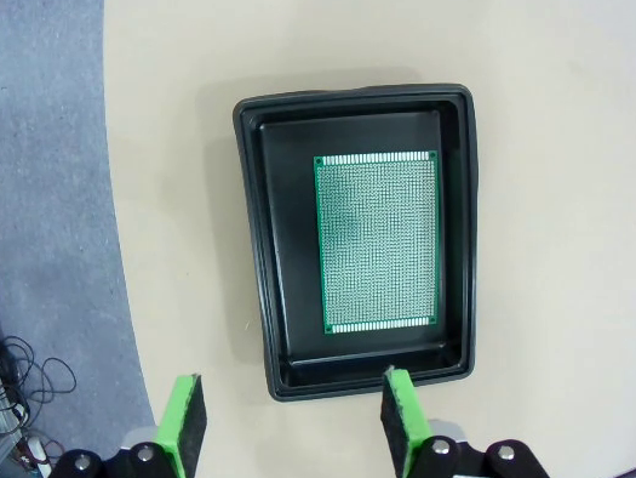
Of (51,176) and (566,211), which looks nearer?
(566,211)

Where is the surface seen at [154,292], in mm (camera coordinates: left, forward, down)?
(113, 286, 37)

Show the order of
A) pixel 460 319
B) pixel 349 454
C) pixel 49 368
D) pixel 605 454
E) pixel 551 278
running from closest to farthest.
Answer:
pixel 460 319 → pixel 551 278 → pixel 349 454 → pixel 605 454 → pixel 49 368

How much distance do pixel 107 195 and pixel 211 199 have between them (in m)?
0.978

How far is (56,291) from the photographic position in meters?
1.153

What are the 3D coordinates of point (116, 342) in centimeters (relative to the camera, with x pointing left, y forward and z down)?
(60.9, 120.4, 31.2)

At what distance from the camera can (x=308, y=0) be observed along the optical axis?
0.249 meters

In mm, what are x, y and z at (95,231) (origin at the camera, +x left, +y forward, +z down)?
(628, 1123, -27)

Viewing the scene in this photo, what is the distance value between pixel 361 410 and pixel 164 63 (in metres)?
0.284

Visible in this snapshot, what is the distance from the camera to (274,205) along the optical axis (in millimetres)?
274

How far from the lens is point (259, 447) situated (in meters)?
0.320

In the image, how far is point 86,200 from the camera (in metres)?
1.102

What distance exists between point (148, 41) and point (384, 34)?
151mm

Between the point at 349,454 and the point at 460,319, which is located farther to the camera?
the point at 349,454

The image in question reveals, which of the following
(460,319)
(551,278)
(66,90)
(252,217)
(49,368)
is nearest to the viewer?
(252,217)

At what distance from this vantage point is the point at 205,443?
0.317 meters

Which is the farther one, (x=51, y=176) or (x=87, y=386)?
(x=87, y=386)

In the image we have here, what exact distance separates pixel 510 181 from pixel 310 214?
14.1cm

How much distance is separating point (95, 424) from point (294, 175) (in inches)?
55.76

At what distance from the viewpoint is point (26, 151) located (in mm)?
1051

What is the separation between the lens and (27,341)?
118.4cm

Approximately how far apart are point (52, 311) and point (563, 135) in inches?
53.93

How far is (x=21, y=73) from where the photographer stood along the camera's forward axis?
996 mm
